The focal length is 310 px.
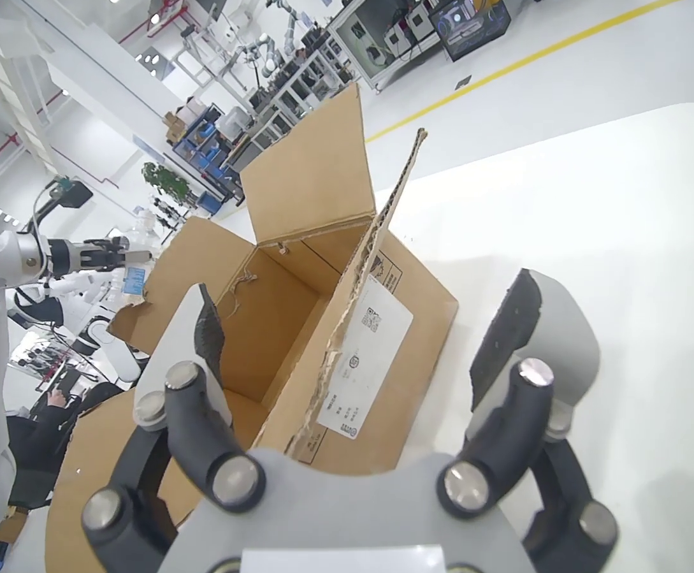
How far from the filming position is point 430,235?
0.467m

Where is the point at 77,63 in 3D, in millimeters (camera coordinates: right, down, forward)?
(-4993, -4102, 5228)

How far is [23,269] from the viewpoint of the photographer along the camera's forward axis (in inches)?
16.22

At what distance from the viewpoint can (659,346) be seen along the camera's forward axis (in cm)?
20.5

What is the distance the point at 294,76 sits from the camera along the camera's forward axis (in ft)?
15.117

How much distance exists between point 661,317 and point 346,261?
318mm

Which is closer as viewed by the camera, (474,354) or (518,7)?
(474,354)

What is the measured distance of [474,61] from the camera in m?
2.204

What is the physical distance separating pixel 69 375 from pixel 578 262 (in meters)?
6.206

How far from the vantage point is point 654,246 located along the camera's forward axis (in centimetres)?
24.0

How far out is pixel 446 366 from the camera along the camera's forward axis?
1.082ft

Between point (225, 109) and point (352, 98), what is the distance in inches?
280.91

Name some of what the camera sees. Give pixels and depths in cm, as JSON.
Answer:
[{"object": "box", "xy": [294, 346], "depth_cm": 55.8}]

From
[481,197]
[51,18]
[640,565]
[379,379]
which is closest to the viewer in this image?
[640,565]

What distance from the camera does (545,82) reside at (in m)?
1.465

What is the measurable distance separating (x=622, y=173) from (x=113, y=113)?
310.59 inches

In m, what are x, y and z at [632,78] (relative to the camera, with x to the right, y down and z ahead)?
(1.163, -0.847, 1.084)

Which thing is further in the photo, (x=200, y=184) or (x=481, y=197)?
(x=200, y=184)
